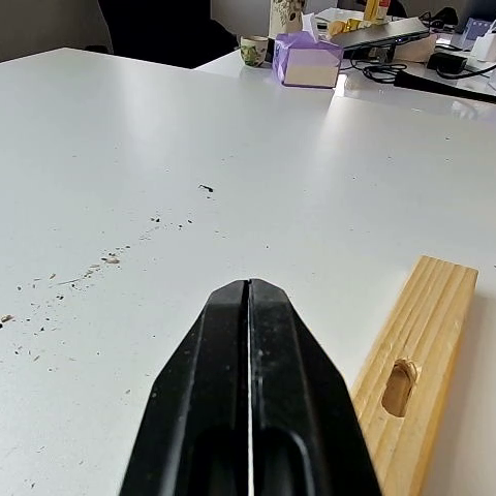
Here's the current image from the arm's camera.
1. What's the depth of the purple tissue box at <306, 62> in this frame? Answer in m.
Around 0.522 m.
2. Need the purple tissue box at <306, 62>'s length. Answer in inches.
Around 4.5 in long.
